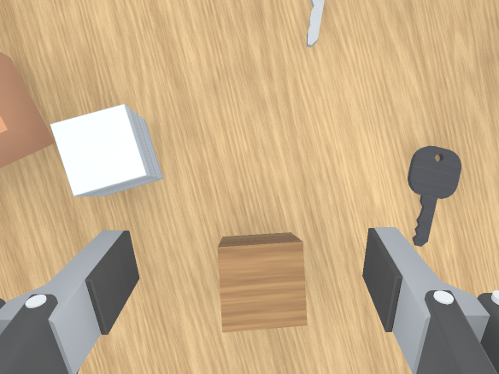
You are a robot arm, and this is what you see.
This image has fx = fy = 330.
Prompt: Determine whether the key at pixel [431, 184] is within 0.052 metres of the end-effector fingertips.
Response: No.

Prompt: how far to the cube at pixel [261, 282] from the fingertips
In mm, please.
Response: Looks like 13 millimetres.

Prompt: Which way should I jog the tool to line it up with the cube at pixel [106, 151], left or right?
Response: That's left.

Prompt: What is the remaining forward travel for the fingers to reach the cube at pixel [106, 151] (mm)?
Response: I'd say 8 millimetres.

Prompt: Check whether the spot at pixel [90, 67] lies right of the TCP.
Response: No.

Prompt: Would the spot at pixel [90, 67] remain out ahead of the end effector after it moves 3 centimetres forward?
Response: Yes.

